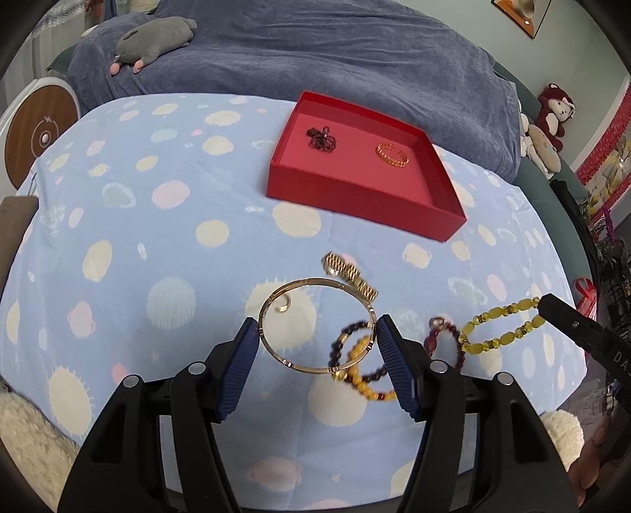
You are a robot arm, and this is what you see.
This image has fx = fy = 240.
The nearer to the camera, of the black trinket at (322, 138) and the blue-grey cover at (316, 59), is the black trinket.
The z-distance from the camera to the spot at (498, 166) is 90.6 cm.
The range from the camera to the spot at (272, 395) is 16.3 cm.
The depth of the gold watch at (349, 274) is 22.8 cm.
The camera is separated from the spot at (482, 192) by 43.1 cm.
